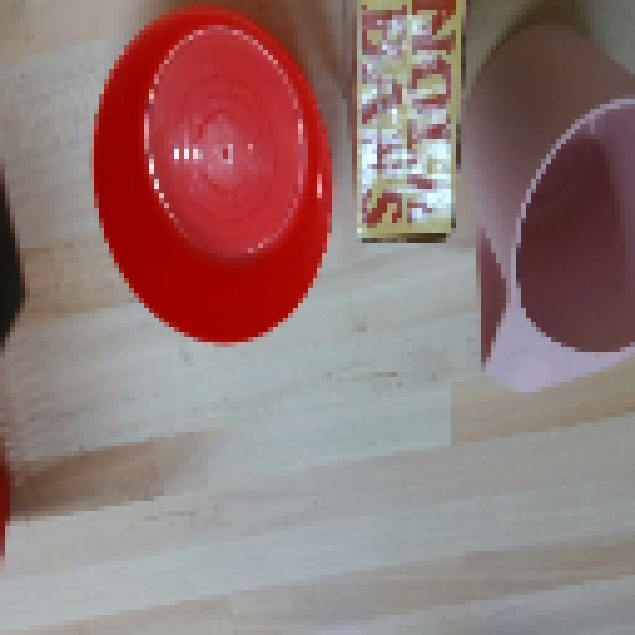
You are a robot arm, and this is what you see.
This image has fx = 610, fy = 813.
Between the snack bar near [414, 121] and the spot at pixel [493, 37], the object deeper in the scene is the spot at pixel [493, 37].
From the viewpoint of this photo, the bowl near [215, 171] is 0.33 m away.
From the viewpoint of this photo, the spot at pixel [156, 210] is 0.33 m away.
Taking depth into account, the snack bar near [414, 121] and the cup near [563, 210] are 0.15 m apart.
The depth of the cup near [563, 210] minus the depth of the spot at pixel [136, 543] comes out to -0.11 m.
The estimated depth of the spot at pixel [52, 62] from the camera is 0.31 m.
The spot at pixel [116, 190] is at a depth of 0.31 m.
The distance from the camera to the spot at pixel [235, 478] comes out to 0.41 m.
